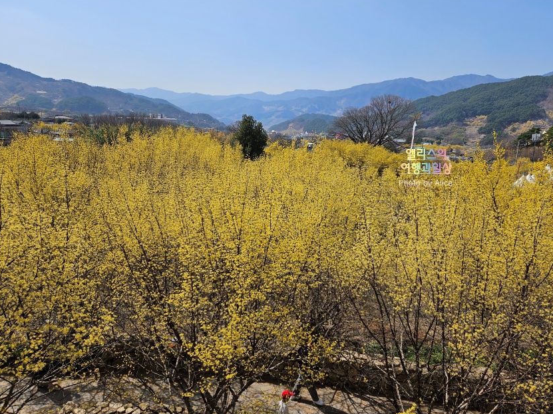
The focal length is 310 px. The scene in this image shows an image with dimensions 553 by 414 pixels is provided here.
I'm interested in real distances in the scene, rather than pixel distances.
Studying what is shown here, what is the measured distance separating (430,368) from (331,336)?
2983 millimetres

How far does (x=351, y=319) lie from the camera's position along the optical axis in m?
10.0

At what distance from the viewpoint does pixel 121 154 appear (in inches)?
829

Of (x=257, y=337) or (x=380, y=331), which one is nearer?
(x=257, y=337)

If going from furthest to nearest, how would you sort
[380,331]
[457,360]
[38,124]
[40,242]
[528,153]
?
[38,124], [528,153], [380,331], [40,242], [457,360]

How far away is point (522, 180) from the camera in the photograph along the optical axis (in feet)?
39.4

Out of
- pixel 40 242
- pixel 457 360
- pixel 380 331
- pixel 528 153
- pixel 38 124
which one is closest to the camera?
pixel 457 360

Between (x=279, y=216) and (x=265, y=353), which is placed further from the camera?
(x=279, y=216)

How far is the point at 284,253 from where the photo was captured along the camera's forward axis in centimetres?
773

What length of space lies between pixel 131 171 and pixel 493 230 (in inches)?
624

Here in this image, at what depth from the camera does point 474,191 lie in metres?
11.8

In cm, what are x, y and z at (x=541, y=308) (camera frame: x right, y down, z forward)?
(672, 258, 770)

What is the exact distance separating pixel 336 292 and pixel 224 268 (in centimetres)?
328

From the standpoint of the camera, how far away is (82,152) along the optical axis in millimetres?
20334

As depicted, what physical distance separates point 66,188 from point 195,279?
289 inches

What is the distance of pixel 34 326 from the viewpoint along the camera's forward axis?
7351 millimetres

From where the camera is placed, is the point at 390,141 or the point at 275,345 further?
the point at 390,141

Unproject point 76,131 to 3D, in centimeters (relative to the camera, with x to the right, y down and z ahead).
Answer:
(-2467, -931, 3961)

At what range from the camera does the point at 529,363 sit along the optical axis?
7016mm

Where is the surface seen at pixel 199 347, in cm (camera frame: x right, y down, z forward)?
(-153, 280, 630)

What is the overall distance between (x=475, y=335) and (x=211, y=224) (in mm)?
7036

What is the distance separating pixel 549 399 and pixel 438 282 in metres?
4.23

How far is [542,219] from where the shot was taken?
7.86 m
